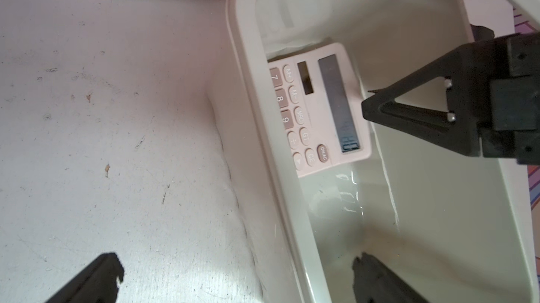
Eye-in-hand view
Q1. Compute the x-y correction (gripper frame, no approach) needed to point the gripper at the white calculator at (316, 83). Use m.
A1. Right: 0.083 meters, up: 0.010 meters.

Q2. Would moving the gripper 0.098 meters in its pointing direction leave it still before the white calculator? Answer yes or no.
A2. Yes.

